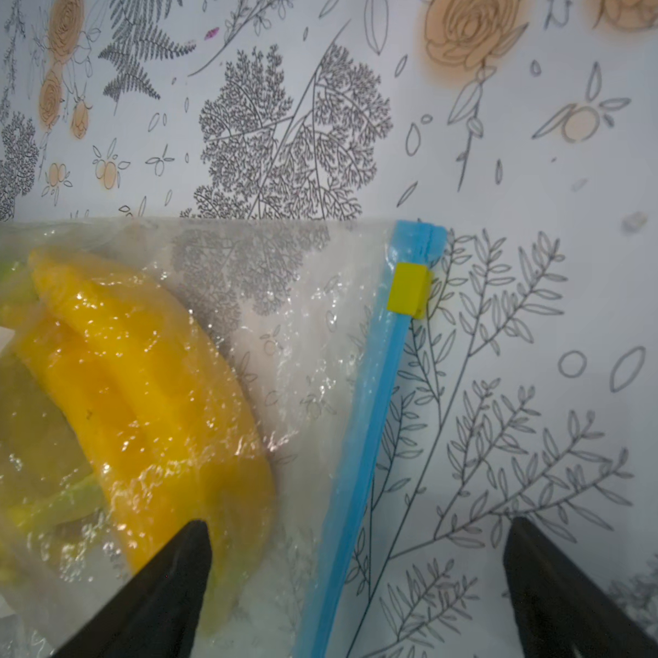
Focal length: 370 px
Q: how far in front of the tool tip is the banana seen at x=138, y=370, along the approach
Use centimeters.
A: Estimated 3.9 centimeters.
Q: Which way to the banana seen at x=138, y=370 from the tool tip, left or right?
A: Looks like left.
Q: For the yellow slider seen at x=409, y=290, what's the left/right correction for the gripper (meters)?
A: 0.016 meters to the right to line up with the yellow slider seen at x=409, y=290.
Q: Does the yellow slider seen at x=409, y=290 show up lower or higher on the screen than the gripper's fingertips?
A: The yellow slider seen at x=409, y=290 is higher in the 2D image.
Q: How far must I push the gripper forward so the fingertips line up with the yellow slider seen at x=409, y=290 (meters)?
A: 0.036 meters ahead.
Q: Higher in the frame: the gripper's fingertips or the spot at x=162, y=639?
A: In the frame, the gripper's fingertips appear higher than the spot at x=162, y=639.
